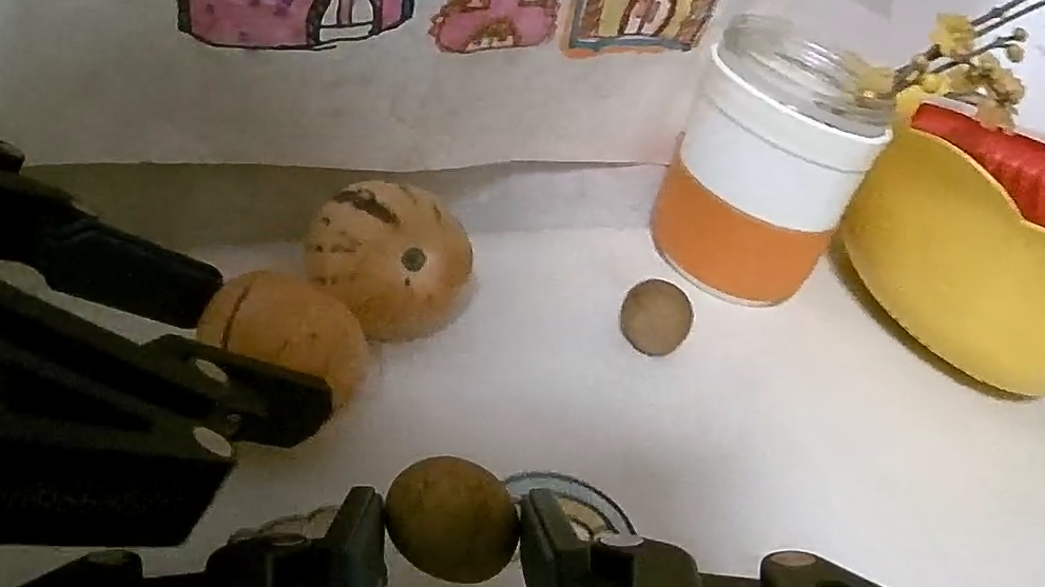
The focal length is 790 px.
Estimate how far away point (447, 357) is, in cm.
25.8
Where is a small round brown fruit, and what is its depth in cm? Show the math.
Location: (451, 517)
Edges: (452, 457), (452, 582)
Span in the image = 582 - 457 = 125 px
True span ≈ 2.2 cm
Depth = focal length · true span / span in the image = 790 · 2.2 / 125 = 13.9 cm
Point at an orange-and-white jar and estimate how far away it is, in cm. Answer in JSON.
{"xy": [779, 142], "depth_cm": 27.9}
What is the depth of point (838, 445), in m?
0.269
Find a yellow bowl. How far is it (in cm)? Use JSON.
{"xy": [990, 290], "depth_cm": 27.7}
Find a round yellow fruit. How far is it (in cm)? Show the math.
Location: (275, 318)
Edges: (217, 293), (366, 367)
Span in the image = √((366 - 217)² + (367 - 293)²) = 166 px
True span ≈ 4.1 cm
Depth = focal length · true span / span in the image = 790 · 4.1 / 166 = 19.5 cm
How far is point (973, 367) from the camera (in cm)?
30.8
